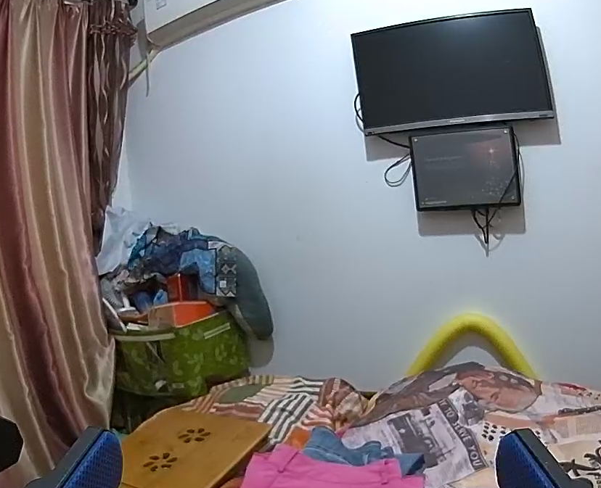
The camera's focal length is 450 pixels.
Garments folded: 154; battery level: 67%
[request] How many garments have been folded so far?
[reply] 154 garments
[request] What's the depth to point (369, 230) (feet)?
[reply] 5.8 ft.
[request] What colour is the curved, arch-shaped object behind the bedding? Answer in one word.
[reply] Yellow
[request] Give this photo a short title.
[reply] Cluttered bedroom with wall-mounted screens
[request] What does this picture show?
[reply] It shows a bedroom with patterned bedding, folded clothes and a wooden table or board in front, a pile of belongings by the curtains, and two screens on a white wall.
